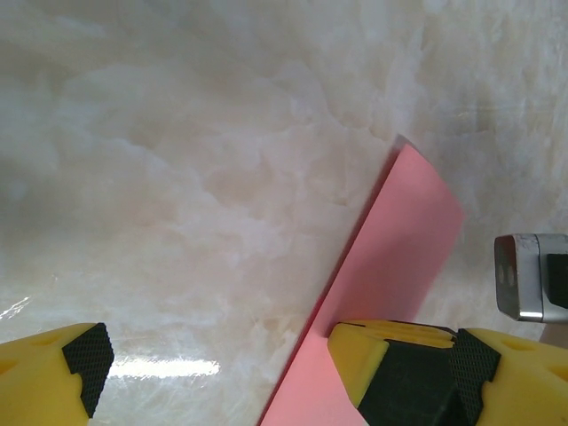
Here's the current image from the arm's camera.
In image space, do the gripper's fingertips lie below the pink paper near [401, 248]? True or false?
true

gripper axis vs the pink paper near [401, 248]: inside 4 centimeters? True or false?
false

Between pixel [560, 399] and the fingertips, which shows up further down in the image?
pixel [560, 399]

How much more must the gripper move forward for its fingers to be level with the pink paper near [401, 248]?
136 millimeters

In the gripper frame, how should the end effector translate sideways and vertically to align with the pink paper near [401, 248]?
82 millimeters to the right, then 52 millimeters down

